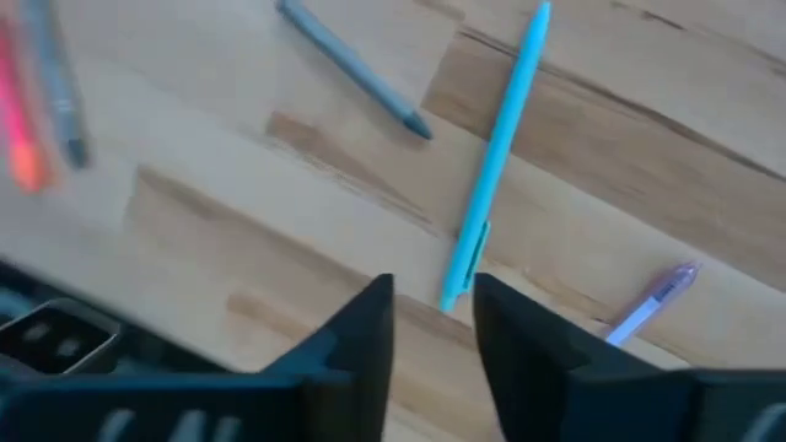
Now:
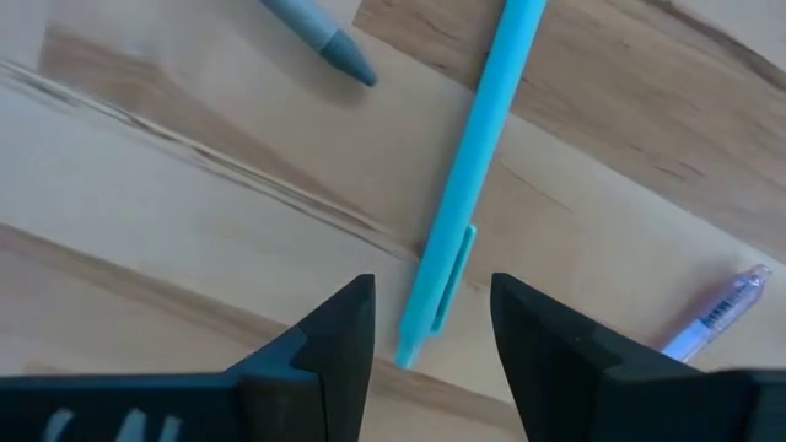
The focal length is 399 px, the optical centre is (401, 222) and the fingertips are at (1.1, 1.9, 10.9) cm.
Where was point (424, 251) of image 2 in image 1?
[459, 236]
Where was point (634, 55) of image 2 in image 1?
[590, 122]
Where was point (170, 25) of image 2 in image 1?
[328, 110]
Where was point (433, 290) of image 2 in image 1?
[463, 262]
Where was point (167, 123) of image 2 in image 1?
[322, 158]
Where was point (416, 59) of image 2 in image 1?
[454, 124]
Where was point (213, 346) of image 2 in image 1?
[324, 290]
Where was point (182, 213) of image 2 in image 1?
[323, 207]
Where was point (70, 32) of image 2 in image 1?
[282, 114]
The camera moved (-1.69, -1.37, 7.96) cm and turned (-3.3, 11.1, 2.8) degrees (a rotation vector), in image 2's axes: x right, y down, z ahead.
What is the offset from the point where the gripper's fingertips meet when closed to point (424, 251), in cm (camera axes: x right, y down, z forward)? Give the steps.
In image 1: (459, 236)
Lens distortion: small
Without the rotation = (459, 236) rotated by (3.3, -11.1, -2.8) degrees = (381, 212)
Disparity in x = 381 - 424 = -43 px
Pixels from centre = 381 - 401 = -20 px
Depth = (focal length * move right - pixels from centre * move ahead) / disparity = (399 * (-1.69) - (-20) * 7.96) / (-43) = (-674.31 - (-159.2)) / (-43) = -515.11 / (-43) = 12.0 cm
Right of the camera = (x - centre x) * depth / focal length = (424 - 401) * 12.0 / 399 = 0.7 cm
Down from the camera = (y - centre y) * depth / focal length = (251 - 222) * 12.0 / 399 = 0.9 cm
From the fingertips = (right, down, depth) - fingertips = (0.7, 0.9, 12.0) - (1.1, 1.9, 10.9) = (-0.4, -1.0, 1.1) cm
Between the fingers? maybe
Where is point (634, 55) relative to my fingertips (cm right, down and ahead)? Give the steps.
In image 1: (590, 122)
Lens distortion: small
Without the rotation = (590, 122) rotated by (3.3, -11.1, -2.8) degrees = (499, 98)
Disparity in x = 499 - 634 = -135 px
Pixels from centre = 499 - 401 = 98 px
Depth = (focal length * move right - pixels from centre * move ahead) / disparity = (399 * (-1.69) - 98 * 7.96) / (-135) = (-674.31 - 780.08) / (-135) = -1454.39 / (-135) = 10.8 cm
Right of the camera = (x - centre x) * depth / focal length = (634 - 401) * 10.8 / 399 = 6.3 cm
Down from the camera = (y - centre y) * depth / focal length = (55 - 222) * 10.8 / 399 = -4.5 cm
From the fingertips = (right, down, depth) - fingertips = (6.3, -4.5, 10.8) - (1.1, 1.9, 10.9) = (5.2, -6.4, -0.1) cm
Between the fingers? no
